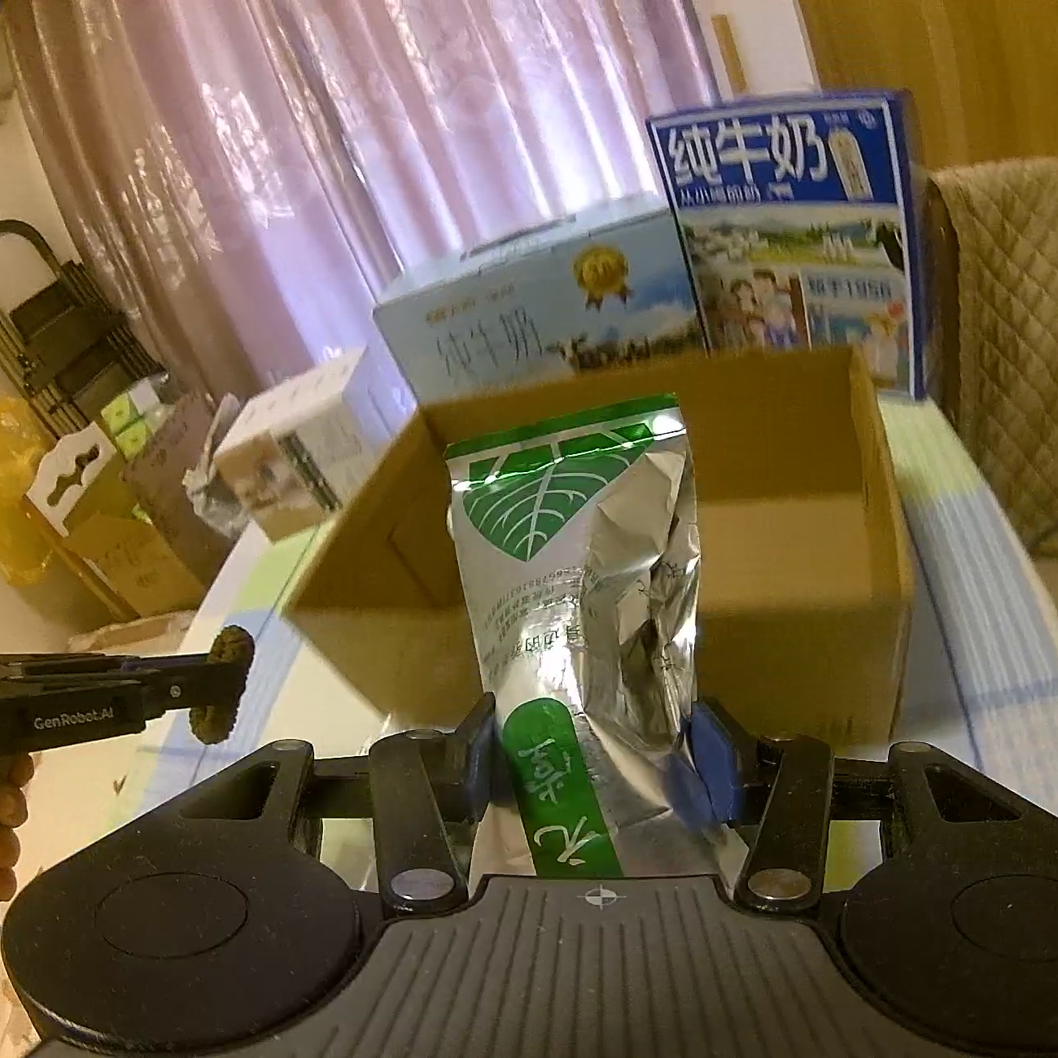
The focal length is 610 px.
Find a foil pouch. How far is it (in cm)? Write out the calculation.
Position in the image: (576, 541)
Edge pixels: (477, 653), (694, 634)
Apparent size = sqrt((694 - 477)**2 + (653 - 634)**2) = 218 px
Actual size ~ 4.9 cm
Distance from the camera = focal length * actual size / apparent size = 610 * 4.9 / 218 = 13.7 cm
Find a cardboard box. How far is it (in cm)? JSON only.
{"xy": [594, 288], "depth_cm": 48.2}
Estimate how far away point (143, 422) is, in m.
1.15
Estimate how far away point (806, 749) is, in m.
0.09
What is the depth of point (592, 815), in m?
0.11
